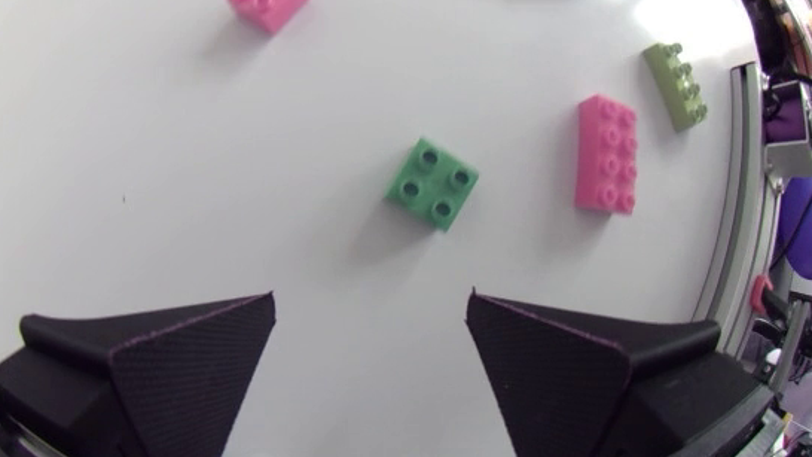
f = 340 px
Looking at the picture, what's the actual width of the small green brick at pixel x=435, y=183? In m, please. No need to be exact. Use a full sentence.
The true width of the small green brick at pixel x=435, y=183 is 0.03 m.
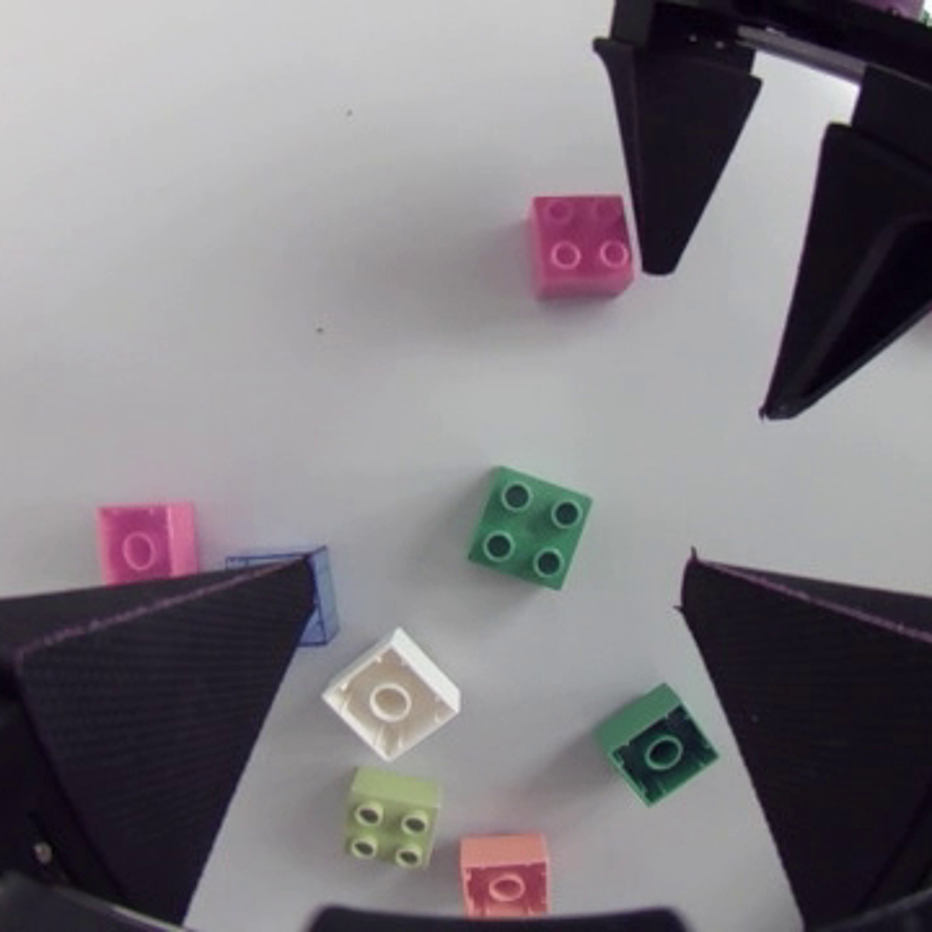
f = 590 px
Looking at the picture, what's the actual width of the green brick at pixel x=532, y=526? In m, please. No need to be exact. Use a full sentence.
The true width of the green brick at pixel x=532, y=526 is 0.03 m.
